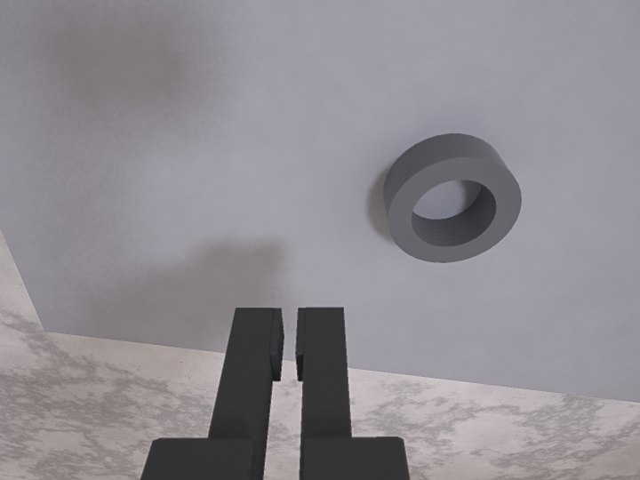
Operator: what sideways move puts the gripper in line with the roll of tape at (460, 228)? I need it in millimeters.
Robot: right: 69 millimetres
Operator: Looking down from my wrist, is the surface at (162, 212) off to my left?
Robot: yes
Operator: Is the surface at (333, 270) leftward or rightward of the gripper?
Robot: right
Operator: What's the approach-axis offset to the roll of tape from the fingertips? I need it in millimeters.
Robot: 54 millimetres
Operator: I need the approach-axis distance from the fingertips to the surface at (162, 212). I need it in millimeters.
Robot: 66 millimetres
